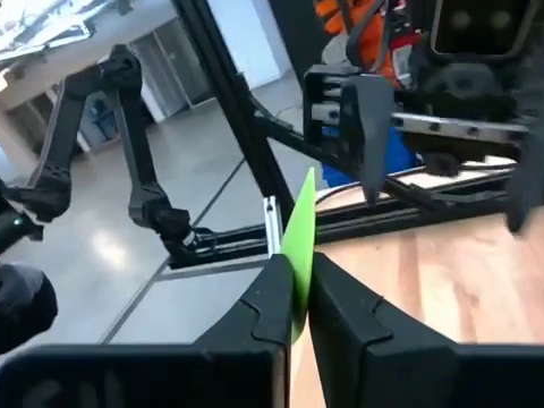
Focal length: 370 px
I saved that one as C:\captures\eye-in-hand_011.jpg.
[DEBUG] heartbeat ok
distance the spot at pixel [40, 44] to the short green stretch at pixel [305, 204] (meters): 5.7
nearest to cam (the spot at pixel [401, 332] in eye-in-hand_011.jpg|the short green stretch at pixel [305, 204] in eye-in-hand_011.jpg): spot at pixel [401, 332] in eye-in-hand_011.jpg
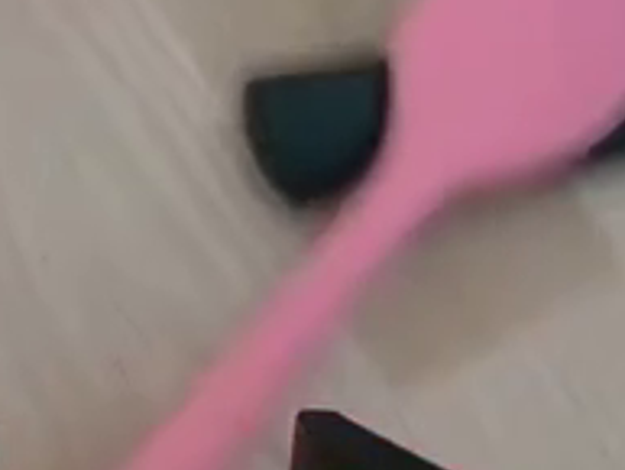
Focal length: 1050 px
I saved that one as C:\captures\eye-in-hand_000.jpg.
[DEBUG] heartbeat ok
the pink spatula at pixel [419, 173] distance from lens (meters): 0.2
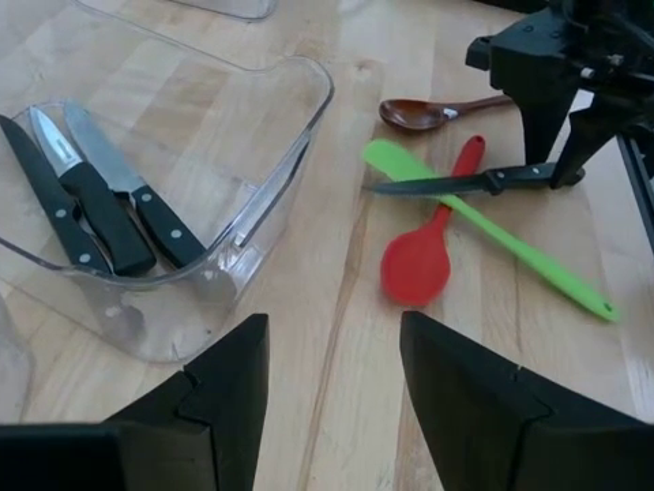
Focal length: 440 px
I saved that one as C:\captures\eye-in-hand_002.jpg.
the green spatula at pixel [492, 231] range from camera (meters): 0.3
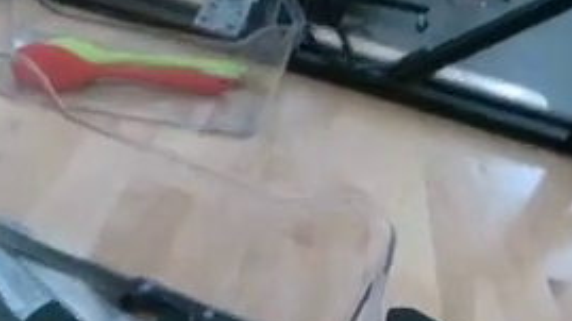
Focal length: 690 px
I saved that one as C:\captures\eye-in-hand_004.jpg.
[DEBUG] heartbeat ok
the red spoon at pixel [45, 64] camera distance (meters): 0.6
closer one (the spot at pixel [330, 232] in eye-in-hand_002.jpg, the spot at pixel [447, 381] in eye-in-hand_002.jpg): spot at pixel [447, 381] in eye-in-hand_002.jpg
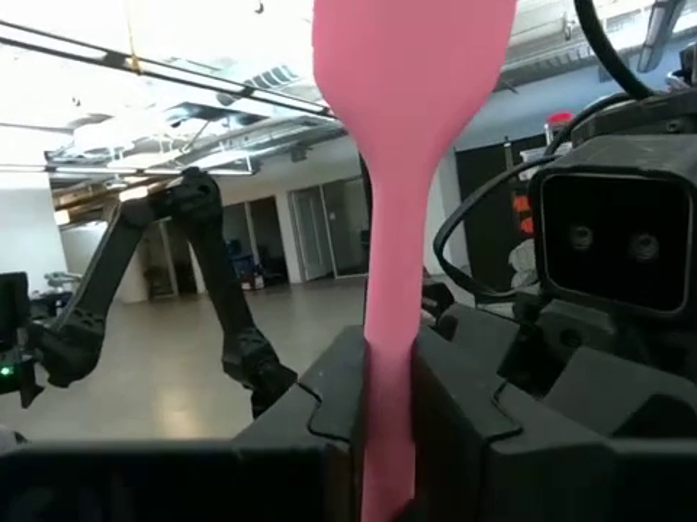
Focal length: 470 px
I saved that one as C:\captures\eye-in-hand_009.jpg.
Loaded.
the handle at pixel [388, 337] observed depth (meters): 0.1
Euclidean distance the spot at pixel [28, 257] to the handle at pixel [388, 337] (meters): 6.3
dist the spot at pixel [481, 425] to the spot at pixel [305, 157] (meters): 6.0
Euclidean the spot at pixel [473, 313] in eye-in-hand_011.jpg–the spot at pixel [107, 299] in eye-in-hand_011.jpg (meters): 2.5
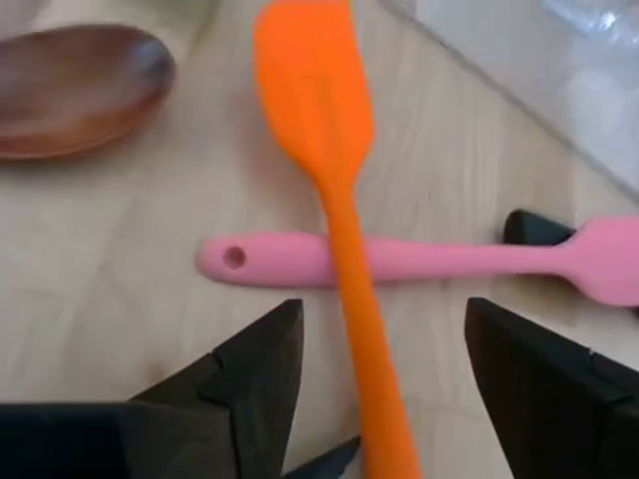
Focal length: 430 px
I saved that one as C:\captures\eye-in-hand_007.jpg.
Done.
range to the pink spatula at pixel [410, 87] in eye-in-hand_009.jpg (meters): 0.1
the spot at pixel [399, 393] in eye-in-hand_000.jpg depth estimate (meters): 0.2
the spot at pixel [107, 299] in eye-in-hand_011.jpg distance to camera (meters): 2.5
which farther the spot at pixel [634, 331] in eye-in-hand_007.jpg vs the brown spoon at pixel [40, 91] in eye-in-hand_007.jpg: spot at pixel [634, 331] in eye-in-hand_007.jpg
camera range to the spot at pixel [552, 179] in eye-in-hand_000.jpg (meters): 0.2
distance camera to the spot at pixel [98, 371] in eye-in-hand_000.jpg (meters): 0.2
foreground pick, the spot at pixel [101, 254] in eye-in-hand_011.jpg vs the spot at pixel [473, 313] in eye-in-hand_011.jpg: spot at pixel [473, 313] in eye-in-hand_011.jpg
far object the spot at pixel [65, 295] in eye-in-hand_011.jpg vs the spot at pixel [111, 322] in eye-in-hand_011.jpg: spot at pixel [65, 295] in eye-in-hand_011.jpg
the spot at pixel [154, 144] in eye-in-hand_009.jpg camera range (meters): 5.5
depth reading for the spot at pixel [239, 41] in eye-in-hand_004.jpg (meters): 0.7
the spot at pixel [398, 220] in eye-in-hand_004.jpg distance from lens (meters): 0.5
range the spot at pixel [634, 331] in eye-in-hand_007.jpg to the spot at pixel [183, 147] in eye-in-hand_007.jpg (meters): 0.2
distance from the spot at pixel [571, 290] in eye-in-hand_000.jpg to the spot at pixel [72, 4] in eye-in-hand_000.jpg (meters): 0.1
